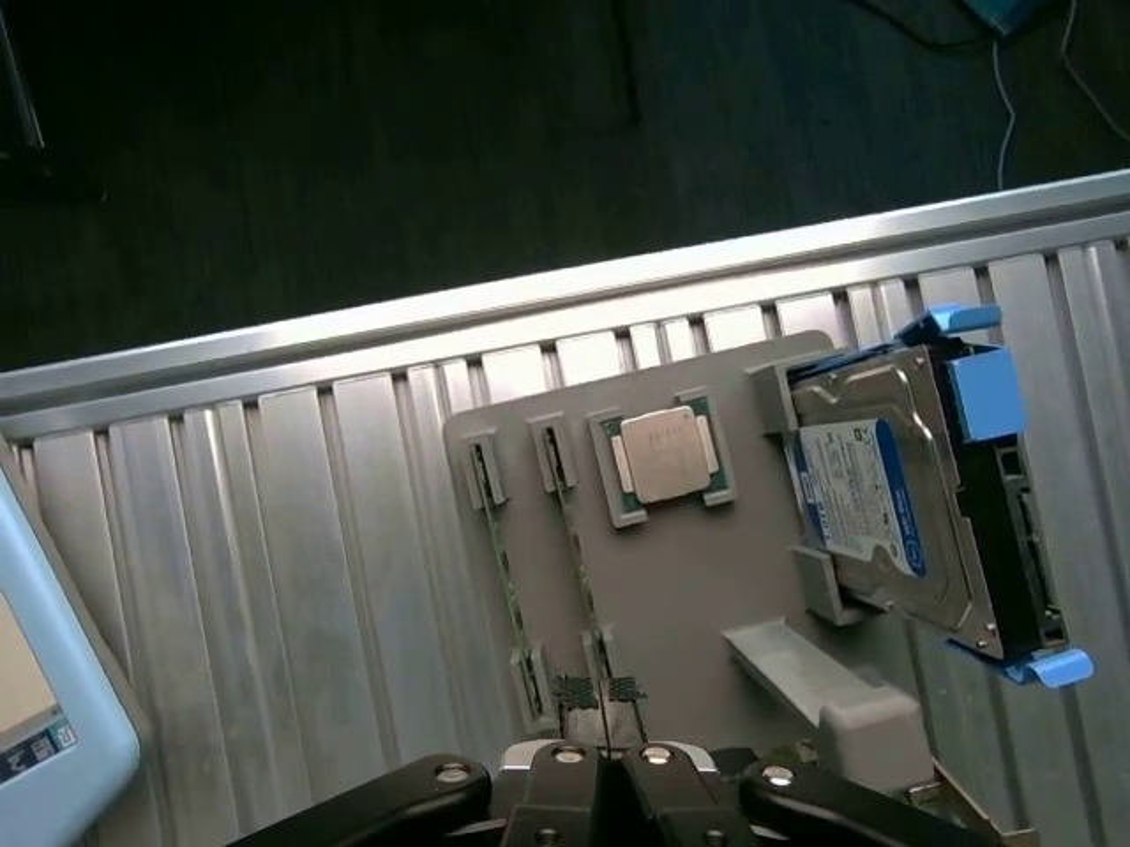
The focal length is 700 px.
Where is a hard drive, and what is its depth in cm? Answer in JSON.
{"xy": [904, 449], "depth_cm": 23.9}
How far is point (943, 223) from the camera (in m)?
0.376
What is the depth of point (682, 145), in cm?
125.0
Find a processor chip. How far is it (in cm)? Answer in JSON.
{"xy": [668, 459], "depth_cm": 34.6}
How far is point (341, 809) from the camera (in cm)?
9.0
